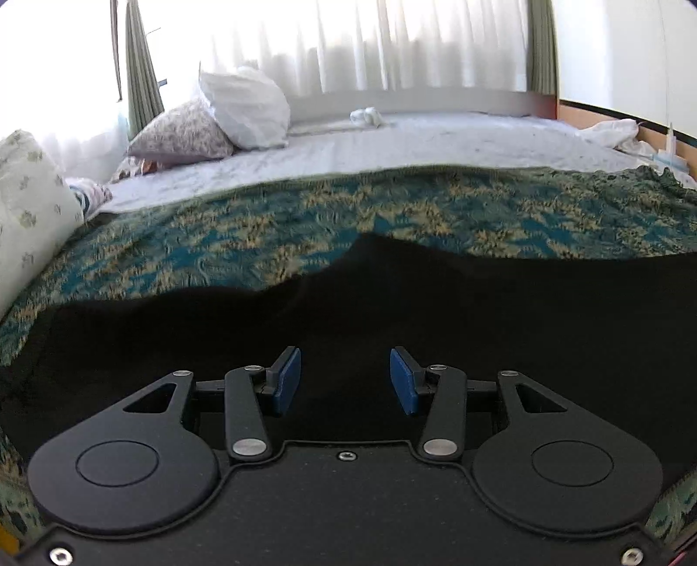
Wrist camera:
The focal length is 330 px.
> Which lies at the greater depth: the point at <348, 373> or the point at <449, 405>?
It's the point at <348, 373>.
> Distance, the point at <449, 405> to the point at <239, 166>, in m?
Roughly 0.882 m.
> From where this photo was taken, how far away is the point at <452, 72>, in m?
I'd say 1.438 m.
> Which of the point at <129, 227> or the point at <239, 166> is the shorter distance from the camera?
the point at <129, 227>
